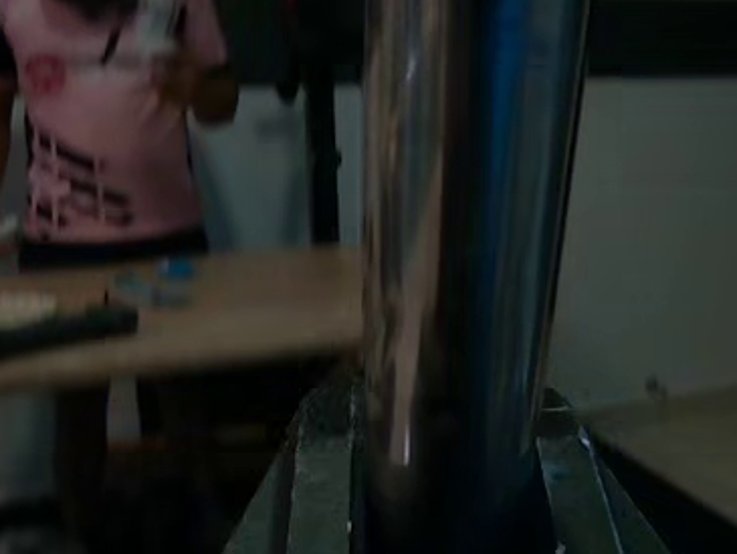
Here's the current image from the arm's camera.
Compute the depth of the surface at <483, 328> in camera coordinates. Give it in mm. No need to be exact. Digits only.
68
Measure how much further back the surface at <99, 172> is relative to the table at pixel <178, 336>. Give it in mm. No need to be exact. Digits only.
390
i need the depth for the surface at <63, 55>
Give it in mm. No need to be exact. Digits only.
1293
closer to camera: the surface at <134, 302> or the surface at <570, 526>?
surface at <570, 526>
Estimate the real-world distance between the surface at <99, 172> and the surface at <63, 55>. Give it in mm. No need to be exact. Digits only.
195
